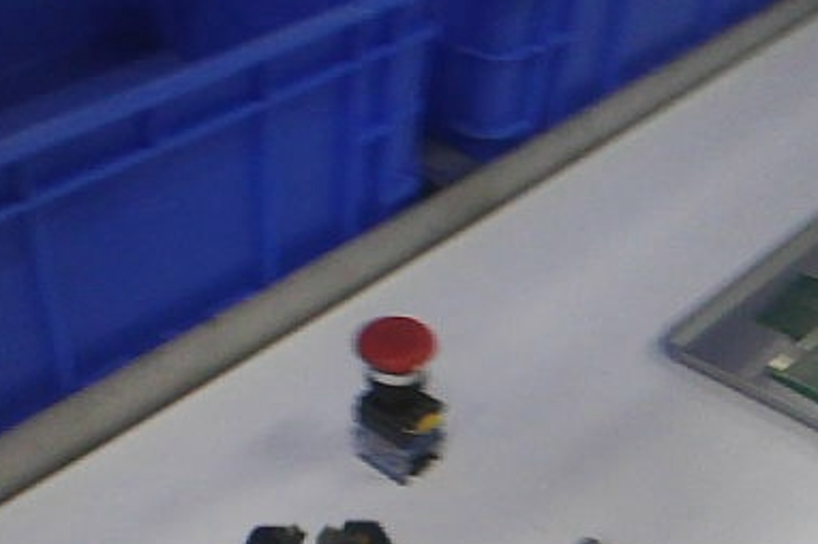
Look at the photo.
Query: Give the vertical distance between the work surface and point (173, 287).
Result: 64 mm
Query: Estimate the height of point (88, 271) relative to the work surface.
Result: 101 mm
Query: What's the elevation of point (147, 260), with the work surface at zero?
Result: 90 mm
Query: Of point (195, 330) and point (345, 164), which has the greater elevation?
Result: point (345, 164)
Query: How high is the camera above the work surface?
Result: 374 mm
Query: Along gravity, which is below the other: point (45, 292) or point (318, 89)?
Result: point (45, 292)
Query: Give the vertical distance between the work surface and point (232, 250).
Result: 69 mm
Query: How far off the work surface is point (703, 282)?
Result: 0 mm
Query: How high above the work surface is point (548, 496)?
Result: 0 mm
